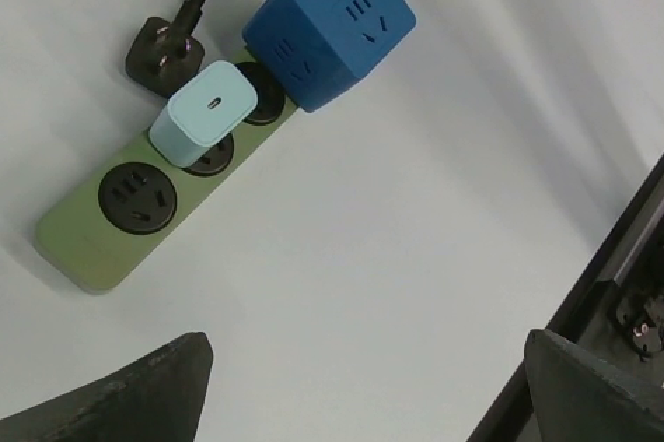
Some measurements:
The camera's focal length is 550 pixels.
What's the forward offset of the blue cube plug at (334, 18) from the fingertips along the tool axis?
A. 32.5 cm
B. 6.8 cm
C. 11.4 cm
D. 19.3 cm
-> D.
What's the forward offset of the green power strip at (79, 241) from the fingertips along the tool axis?
A. 5.4 cm
B. 9.9 cm
-> B.
What's the forward offset of the light blue charger from the fingertips along the tool axis?
A. 4.5 cm
B. 13.8 cm
C. 9.5 cm
D. 6.6 cm
-> B.
